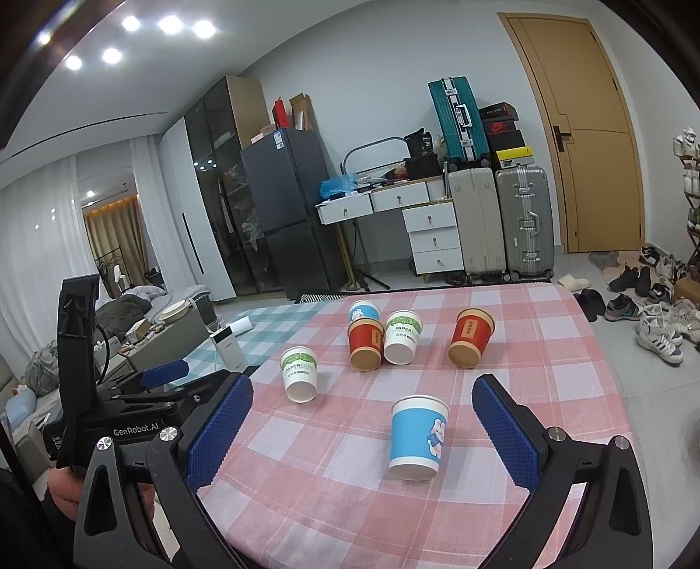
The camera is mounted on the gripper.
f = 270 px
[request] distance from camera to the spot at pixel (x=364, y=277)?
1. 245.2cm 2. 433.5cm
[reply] 1. 245.2cm
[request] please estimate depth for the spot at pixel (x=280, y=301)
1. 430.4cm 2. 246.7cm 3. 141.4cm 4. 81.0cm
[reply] 2. 246.7cm
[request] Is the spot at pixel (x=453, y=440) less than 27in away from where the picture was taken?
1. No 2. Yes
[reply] 2. Yes
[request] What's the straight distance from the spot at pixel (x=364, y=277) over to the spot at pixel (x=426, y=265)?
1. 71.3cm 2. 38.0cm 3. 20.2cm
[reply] 1. 71.3cm
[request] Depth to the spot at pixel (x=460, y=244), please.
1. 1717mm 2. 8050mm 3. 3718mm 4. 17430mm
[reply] 1. 1717mm
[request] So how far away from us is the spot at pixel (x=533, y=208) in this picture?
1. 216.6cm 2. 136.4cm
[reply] 2. 136.4cm
